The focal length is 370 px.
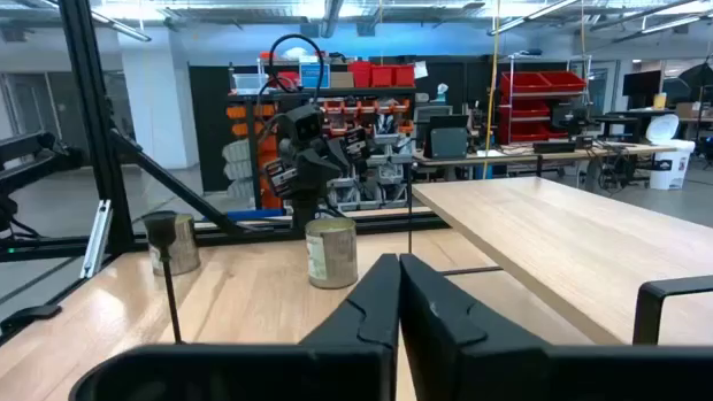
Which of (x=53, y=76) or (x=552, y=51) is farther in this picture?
(x=552, y=51)

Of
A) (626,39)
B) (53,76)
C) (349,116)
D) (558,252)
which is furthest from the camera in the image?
(626,39)

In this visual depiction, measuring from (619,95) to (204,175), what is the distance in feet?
18.392

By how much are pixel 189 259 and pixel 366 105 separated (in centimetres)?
200.5

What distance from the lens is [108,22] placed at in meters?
4.491

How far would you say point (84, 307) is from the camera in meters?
0.533

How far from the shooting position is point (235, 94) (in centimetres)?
290.9

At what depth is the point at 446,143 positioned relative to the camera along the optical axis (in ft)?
8.006

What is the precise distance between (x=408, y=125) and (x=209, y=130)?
3.028 meters

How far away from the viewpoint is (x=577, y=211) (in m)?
0.373

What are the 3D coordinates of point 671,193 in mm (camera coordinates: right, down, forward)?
(3257, -71, 3768)

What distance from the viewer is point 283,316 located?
0.485m

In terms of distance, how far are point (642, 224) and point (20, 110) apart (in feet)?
19.528

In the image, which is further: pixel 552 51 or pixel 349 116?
pixel 552 51

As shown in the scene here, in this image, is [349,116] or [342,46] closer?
[349,116]

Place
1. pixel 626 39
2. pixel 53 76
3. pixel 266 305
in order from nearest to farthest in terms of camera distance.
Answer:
pixel 266 305
pixel 53 76
pixel 626 39

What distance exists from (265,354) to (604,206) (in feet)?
1.458

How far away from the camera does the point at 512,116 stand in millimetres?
4874

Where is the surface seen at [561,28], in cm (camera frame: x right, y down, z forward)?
(280.7, -235.8, 502.5)

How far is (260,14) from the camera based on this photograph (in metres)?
4.700

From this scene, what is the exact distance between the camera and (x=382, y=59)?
4.755 meters

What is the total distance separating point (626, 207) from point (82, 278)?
31.27 inches

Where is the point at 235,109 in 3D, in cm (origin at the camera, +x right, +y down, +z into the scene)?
(-96.6, -72.3, 297.2)
